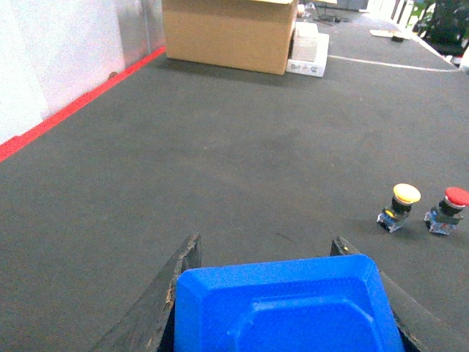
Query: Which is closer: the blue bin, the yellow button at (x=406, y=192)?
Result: the blue bin
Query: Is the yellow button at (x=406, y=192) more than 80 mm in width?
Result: no
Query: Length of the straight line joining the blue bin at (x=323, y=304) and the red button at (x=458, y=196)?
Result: 514 mm
